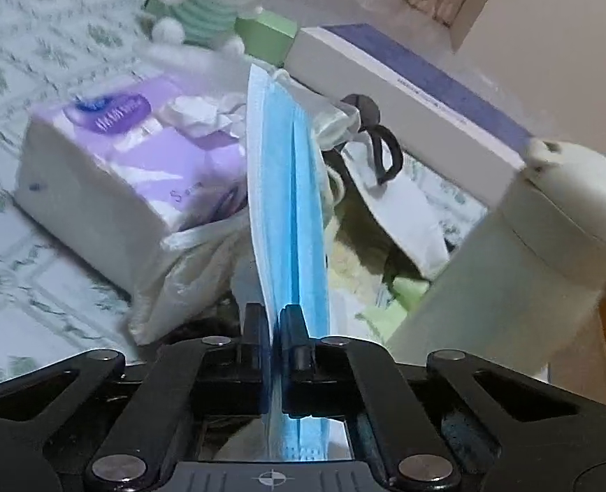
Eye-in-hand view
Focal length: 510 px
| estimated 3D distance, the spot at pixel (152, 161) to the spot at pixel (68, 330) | 0.092 metres |
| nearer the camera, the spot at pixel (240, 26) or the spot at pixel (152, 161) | the spot at pixel (152, 161) |
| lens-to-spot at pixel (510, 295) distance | 0.192 metres |
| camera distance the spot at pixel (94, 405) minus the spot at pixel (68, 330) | -0.154 metres |
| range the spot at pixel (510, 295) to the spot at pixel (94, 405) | 0.162 metres |
